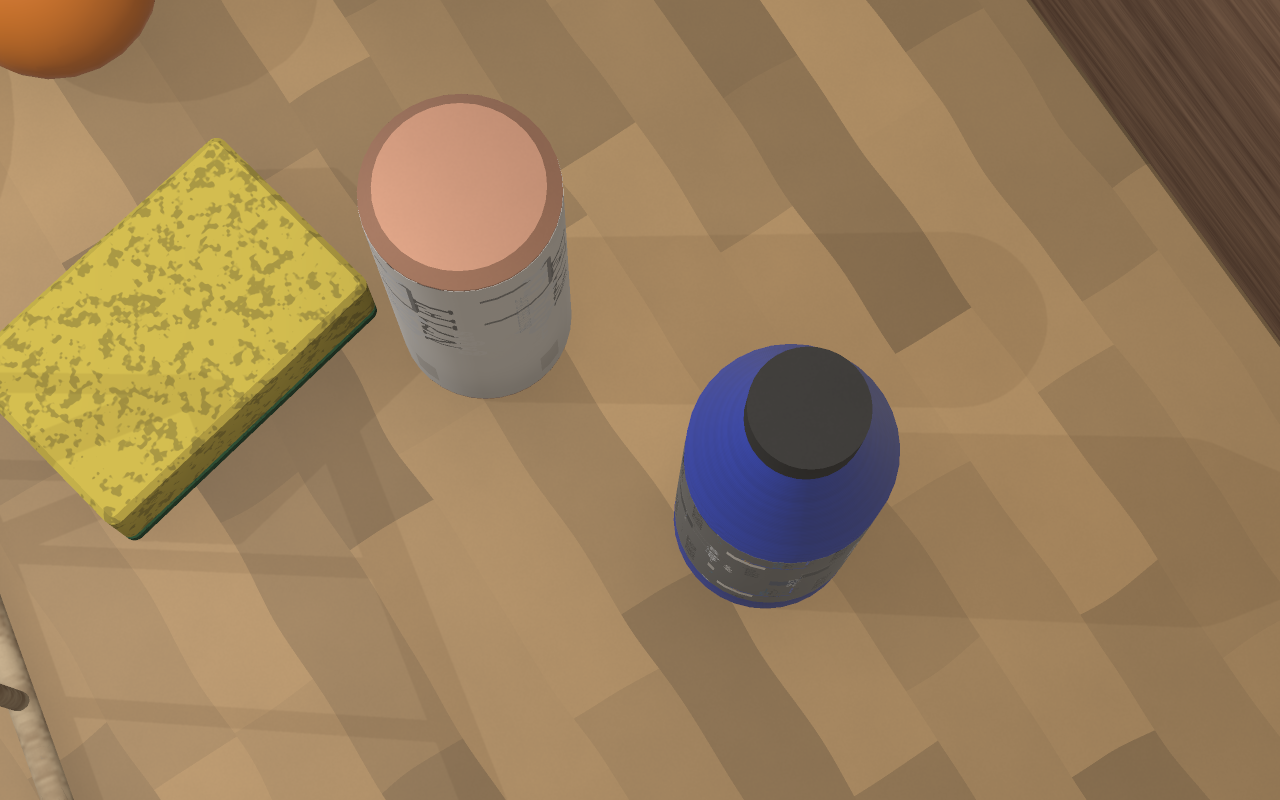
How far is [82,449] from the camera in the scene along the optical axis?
2.130 ft

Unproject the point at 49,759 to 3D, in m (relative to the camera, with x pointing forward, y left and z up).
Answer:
(0.652, 0.175, -0.106)

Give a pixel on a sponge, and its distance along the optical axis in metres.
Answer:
(176, 338), 0.657 metres

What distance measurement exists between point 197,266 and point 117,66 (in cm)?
9.0

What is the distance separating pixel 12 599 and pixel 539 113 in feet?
0.734

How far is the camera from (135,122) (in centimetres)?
70.6

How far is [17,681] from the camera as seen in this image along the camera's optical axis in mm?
656

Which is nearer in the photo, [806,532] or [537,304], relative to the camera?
[806,532]

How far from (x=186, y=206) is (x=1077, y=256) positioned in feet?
0.914

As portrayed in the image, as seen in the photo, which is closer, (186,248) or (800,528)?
(800,528)

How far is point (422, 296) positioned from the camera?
0.574 meters

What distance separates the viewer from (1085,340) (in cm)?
69.4

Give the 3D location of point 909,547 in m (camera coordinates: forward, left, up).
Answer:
(0.679, -0.083, -0.045)

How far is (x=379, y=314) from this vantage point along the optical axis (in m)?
0.693

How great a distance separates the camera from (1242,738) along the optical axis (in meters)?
0.668

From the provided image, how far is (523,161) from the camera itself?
1.851ft

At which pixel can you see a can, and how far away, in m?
(470, 242), 0.559 m

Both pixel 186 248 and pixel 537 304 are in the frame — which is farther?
pixel 186 248

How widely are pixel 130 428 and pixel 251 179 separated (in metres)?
0.084
